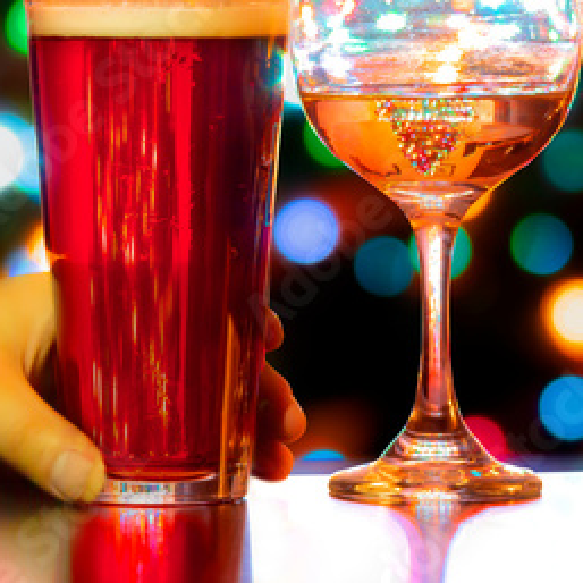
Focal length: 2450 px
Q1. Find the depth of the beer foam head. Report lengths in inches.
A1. 29.6

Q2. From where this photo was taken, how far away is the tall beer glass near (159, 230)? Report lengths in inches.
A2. 29.5

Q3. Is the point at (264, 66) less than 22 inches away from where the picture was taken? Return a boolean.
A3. false

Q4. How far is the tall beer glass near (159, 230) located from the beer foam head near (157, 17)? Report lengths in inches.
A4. 2.6

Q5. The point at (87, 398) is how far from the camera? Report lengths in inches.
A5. 29.6

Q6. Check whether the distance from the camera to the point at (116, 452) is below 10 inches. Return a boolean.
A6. false

